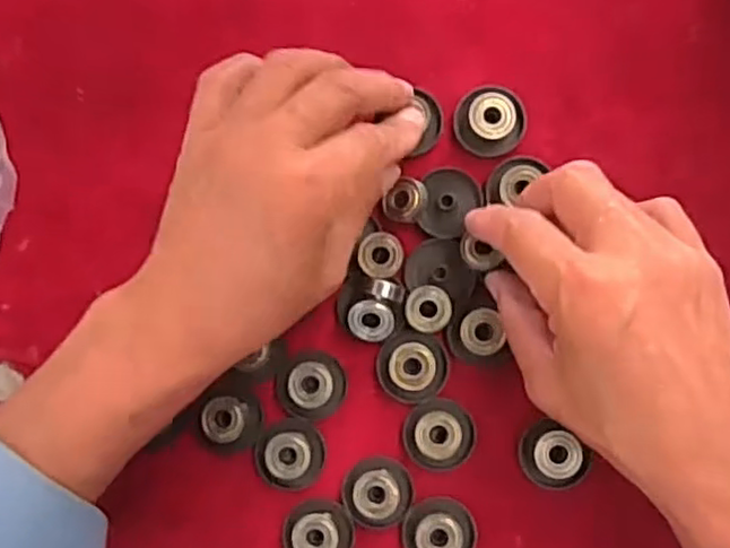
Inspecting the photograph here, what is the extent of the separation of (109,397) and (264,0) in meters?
0.207

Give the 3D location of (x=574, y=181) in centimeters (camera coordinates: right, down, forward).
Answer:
(8.4, -3.6, 29.4)

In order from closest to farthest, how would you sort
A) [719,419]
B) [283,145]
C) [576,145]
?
[719,419]
[283,145]
[576,145]

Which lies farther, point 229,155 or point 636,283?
point 229,155

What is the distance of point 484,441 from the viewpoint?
1.120 feet

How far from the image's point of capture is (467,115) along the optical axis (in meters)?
0.353

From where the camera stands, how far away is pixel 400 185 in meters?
0.353

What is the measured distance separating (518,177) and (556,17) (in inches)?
3.46

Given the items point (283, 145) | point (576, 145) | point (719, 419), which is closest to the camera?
point (719, 419)

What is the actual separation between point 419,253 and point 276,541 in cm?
15.2

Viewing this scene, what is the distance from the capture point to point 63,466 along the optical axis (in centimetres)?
28.1

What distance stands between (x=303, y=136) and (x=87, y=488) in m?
0.161

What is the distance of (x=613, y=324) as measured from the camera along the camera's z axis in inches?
10.09

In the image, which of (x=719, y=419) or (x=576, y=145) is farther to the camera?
(x=576, y=145)

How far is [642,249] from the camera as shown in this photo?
267 millimetres

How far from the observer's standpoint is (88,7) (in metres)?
0.387

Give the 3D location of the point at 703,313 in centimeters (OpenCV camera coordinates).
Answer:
(12.5, 1.5, 26.9)

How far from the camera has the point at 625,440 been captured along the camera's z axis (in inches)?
10.49

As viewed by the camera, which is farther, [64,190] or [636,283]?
[64,190]

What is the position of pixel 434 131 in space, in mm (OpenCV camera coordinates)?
(34, -68, 363)

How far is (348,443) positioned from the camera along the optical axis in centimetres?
35.1

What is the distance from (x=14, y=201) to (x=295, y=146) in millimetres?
174
